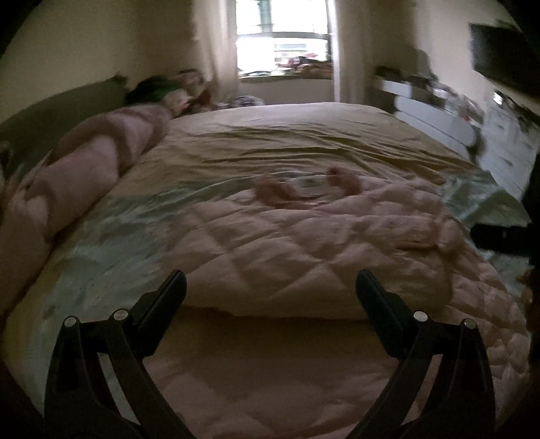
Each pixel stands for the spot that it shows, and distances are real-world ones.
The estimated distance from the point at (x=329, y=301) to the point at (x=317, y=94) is 275.3 cm.
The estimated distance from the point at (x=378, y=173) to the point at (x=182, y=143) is 82.8 cm.
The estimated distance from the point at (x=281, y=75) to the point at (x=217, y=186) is 241.4 cm.
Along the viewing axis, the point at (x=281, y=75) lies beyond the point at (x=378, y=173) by 168.7 cm.
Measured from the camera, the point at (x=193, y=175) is 58.9 cm away.
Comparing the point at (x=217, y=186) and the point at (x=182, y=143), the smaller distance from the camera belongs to the point at (x=217, y=186).
